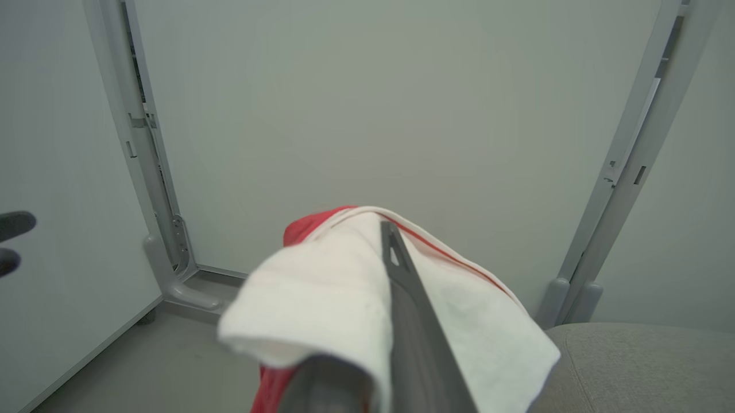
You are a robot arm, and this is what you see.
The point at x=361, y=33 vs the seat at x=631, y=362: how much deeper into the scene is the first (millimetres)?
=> 202 mm
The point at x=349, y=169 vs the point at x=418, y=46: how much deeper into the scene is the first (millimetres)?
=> 121 mm
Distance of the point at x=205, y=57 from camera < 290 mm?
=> no
